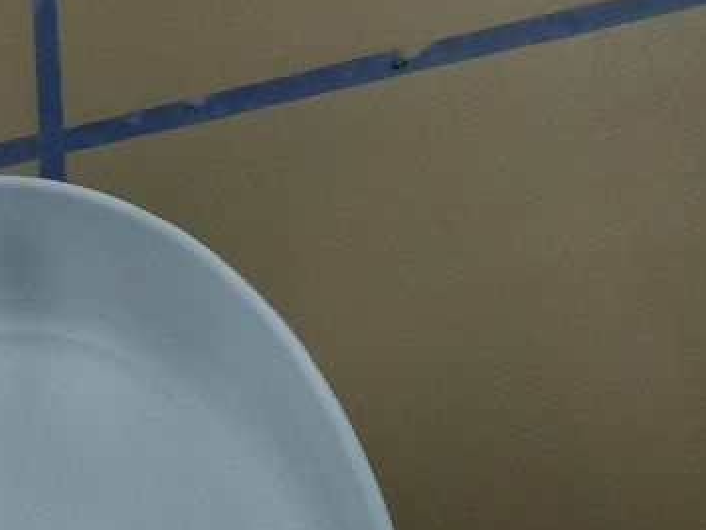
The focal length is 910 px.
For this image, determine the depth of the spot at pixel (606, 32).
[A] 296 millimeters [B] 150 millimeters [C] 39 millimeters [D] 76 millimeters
[A] 296 millimeters
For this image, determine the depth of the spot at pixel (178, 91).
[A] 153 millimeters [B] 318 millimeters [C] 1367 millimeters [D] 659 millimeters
[B] 318 millimeters
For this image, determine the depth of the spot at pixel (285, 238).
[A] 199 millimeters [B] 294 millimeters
[B] 294 millimeters
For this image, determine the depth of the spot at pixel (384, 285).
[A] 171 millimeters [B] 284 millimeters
[B] 284 millimeters
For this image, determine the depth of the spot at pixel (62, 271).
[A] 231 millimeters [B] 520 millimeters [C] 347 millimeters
[A] 231 millimeters
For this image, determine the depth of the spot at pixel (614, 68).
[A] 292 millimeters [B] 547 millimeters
[A] 292 millimeters
